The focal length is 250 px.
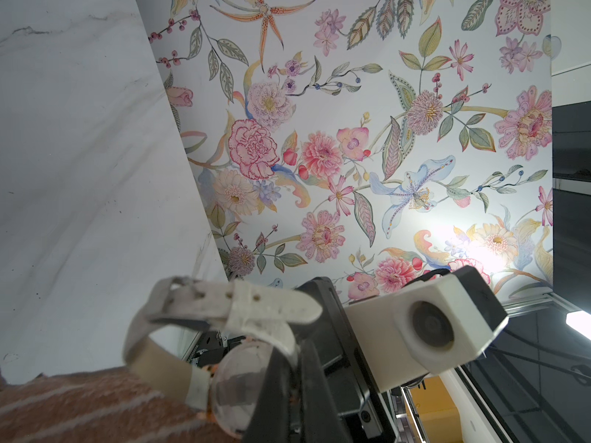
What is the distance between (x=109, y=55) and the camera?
427mm

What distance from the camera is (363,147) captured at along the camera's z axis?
66.1 centimetres

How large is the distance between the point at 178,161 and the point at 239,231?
0.248m

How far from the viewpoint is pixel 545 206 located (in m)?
0.669

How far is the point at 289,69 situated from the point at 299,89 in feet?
0.167

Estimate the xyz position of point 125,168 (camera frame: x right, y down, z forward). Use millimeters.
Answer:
(-274, -80, 411)

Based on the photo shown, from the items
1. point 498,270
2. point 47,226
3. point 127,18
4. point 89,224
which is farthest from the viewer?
point 498,270

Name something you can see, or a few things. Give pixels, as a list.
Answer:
- dial (237, 386)

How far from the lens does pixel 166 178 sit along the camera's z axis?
20.14 inches

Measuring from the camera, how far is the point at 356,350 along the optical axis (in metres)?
0.154

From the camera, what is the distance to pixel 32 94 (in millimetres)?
292

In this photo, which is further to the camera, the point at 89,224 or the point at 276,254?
the point at 276,254

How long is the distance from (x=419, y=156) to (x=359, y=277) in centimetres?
36.6

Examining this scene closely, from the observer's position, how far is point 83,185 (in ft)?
1.091

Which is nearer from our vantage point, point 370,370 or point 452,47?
point 370,370

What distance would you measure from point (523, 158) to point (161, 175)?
0.893 metres

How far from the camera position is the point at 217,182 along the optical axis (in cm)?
70.2

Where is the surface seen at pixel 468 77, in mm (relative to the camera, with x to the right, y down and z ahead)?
(438, -342, 607)
